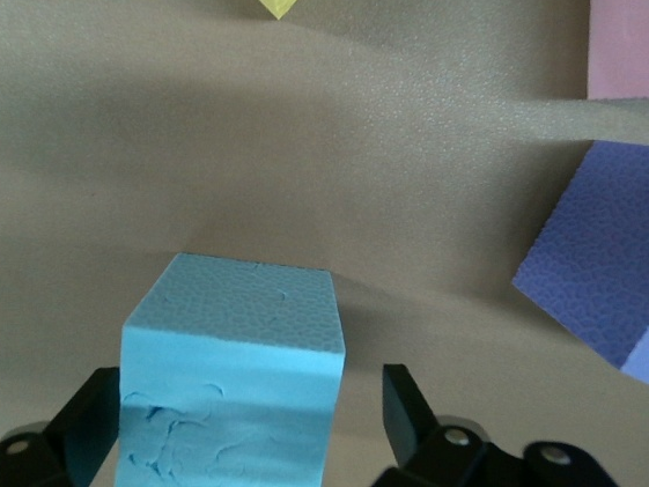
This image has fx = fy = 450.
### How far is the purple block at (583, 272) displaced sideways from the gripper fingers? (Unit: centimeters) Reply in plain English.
Laterally, the purple block at (583, 272) lies away from the gripper tips by 10.5 centimeters right.

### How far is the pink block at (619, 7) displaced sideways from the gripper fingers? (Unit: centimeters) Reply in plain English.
Laterally, the pink block at (619, 7) lies away from the gripper tips by 11.3 centimeters right.

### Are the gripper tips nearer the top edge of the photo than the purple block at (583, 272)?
No.

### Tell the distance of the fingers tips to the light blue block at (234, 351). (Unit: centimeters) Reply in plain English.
Distance from the claw tips to the light blue block at (234, 351) is estimated at 5.3 centimeters.

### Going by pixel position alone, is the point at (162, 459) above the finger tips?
No.

